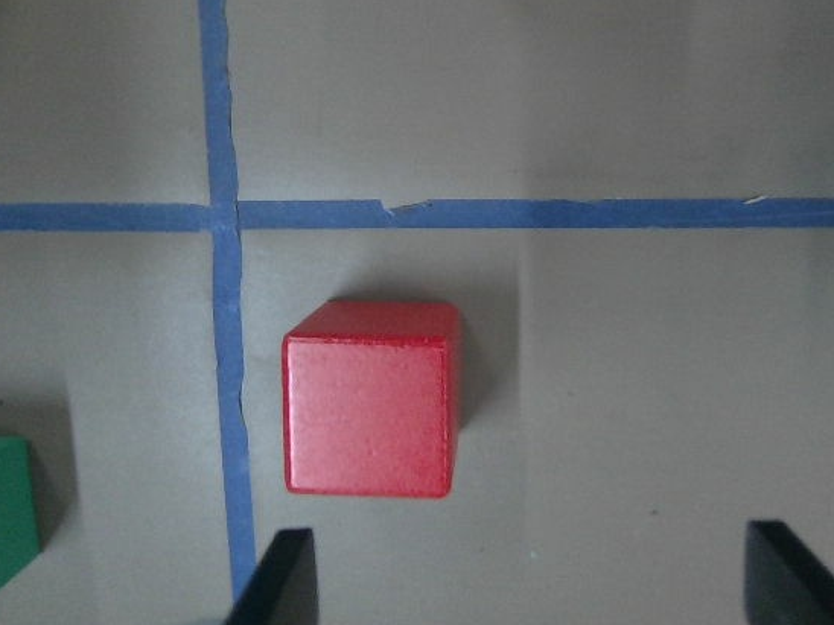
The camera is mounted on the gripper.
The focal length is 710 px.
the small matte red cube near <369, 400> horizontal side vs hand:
left
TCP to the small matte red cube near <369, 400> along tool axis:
0.03 m
